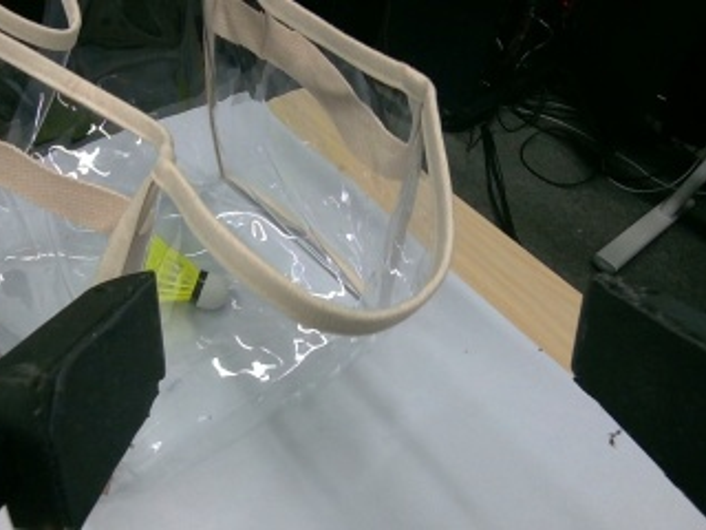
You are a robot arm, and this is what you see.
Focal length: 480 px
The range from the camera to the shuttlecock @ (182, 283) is 33.3 cm.
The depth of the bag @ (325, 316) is 13.0 cm.
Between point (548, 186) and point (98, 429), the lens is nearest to point (98, 429).
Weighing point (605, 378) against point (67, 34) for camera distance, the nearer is point (605, 378).
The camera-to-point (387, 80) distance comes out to 20.5 cm.
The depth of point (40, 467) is 5.7 cm.
